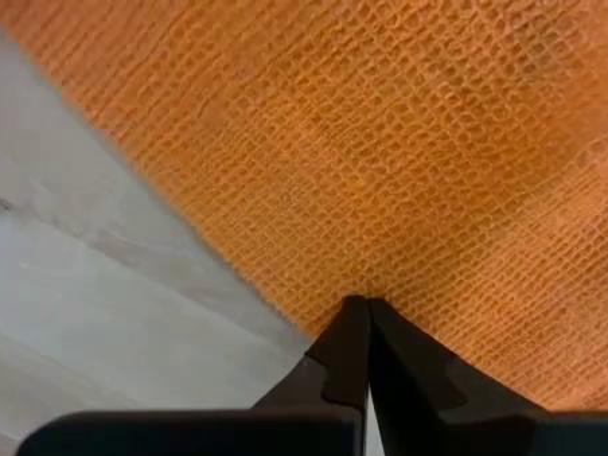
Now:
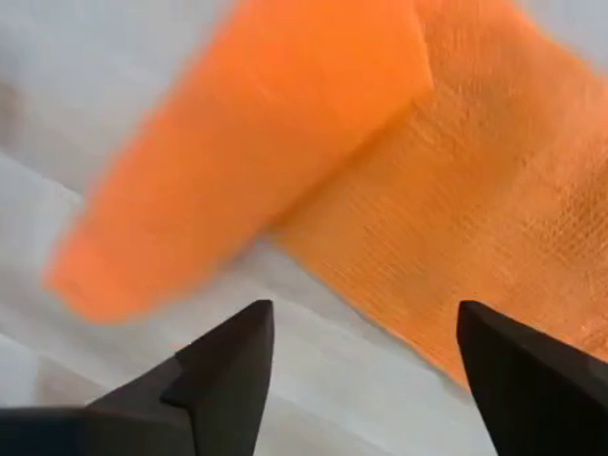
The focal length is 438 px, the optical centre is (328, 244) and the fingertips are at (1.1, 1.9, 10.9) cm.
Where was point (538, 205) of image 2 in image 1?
[578, 211]
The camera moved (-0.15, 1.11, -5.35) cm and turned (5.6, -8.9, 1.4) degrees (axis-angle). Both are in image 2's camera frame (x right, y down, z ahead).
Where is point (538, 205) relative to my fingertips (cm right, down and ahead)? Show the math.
In image 1: (578, 211)
Lens distortion: small
With the camera's turn undone = (578, 211) rotated by (-5.6, 8.9, -1.4) degrees = (676, 245)
Disparity in x = 676 - 538 = 138 px
Pixels from centre = 676 - 328 = 348 px
Depth = (focal length * move right - pixels from centre * move ahead) / disparity = (438 * (-0.15) - 348 * (-5.35)) / 138 = (-65.7 - (-1861.8)) / 138 = 1796.1 / 138 = 13.0 cm
Right of the camera = (x - centre x) * depth / focal length = (538 - 328) * 13.0 / 438 = 6.2 cm
Down from the camera = (y - centre y) * depth / focal length = (205 - 244) * 13.0 / 438 = -1.2 cm
From the fingertips = (right, down, depth) - fingertips = (6.2, -1.2, 13.0) - (1.1, 1.9, 10.9) = (5.1, -3.1, 2.1) cm
Is that point where the fingertips would close? no
